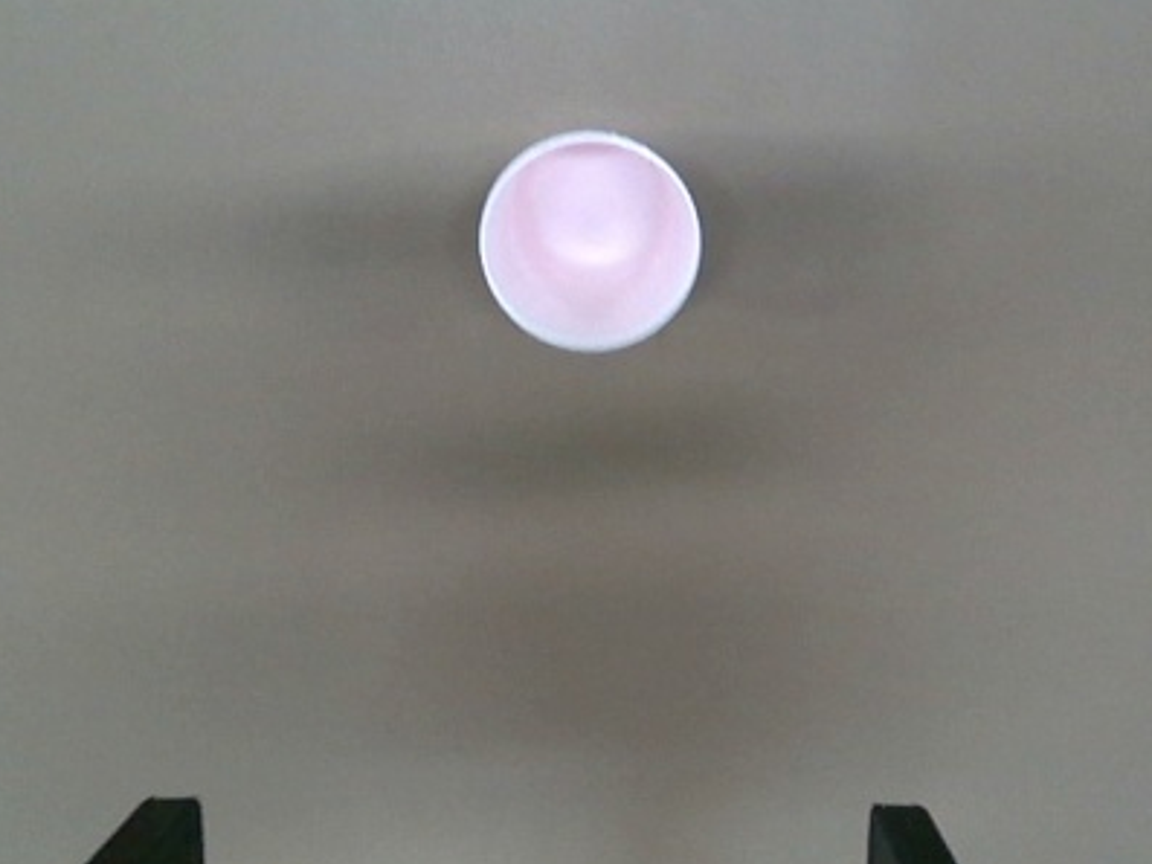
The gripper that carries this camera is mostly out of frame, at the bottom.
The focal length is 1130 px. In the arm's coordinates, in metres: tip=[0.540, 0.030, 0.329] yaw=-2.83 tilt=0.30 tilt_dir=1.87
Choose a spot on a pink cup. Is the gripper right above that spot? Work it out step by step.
Pink cup: at (587, 218)
Where the gripper would land: (584, 286)
Offset right in the image ≈ 0.002 m
Offset up in the image ≈ 0.022 m
Image right, in the arm's axes = (cos(yaw), sin(yaw)) = (cos(-2.83), sin(-2.83)) = (-0.952, -0.307)
Image up, in the arm's axes = (-sin(yaw), cos(yaw)) = (0.307, -0.952)
Move = offset right × image right + offset up × image up = 0.002 × (-0.952, -0.307) + 0.022 × (0.307, -0.952) = (0.005, -0.022) m
Target = tip + move = (0.540, 0.030) + (0.005, -0.022) = (0.545, 0.008) m
Length of the move = √(0.005² + (-0.022)²) = 0.023 m
Lined up (within 0.02 m)? 0.023 ≥ 0.02, so no
